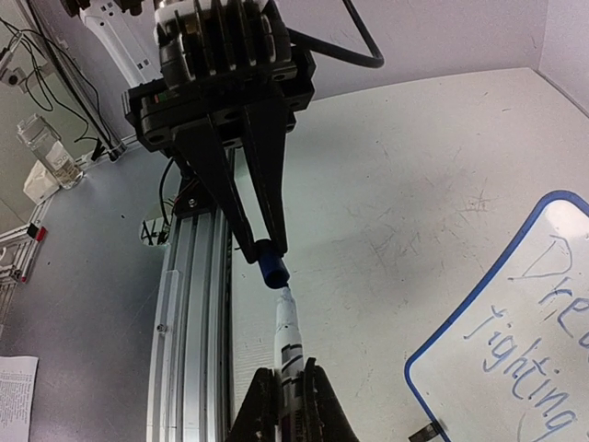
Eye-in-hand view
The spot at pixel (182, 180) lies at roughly 20.9 in from the camera.
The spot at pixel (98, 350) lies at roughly 14.6 in from the camera.
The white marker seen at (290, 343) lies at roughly 4.0 in from the camera.
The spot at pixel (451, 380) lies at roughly 8.2 in from the camera.
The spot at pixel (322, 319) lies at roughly 13.3 in from the camera.
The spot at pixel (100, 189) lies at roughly 24.4 in from the camera.
